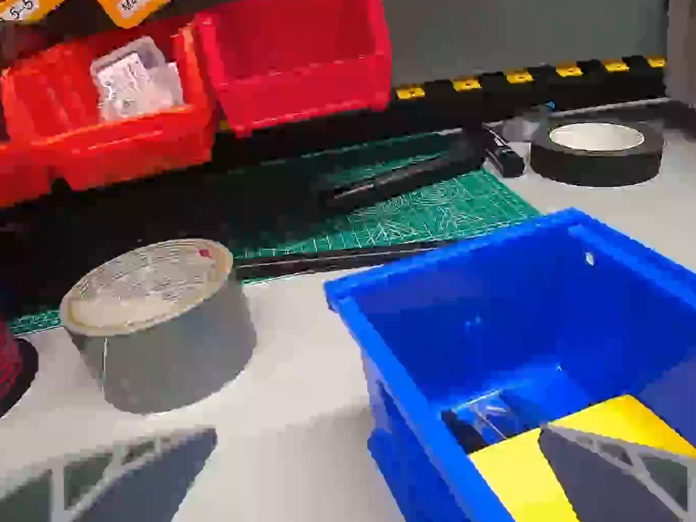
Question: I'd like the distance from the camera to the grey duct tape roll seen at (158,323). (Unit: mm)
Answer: 212 mm

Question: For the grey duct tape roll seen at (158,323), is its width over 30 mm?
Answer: Yes

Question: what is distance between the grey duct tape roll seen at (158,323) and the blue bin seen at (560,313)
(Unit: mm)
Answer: 171 mm

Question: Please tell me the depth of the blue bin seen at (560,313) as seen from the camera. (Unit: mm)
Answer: 205 mm

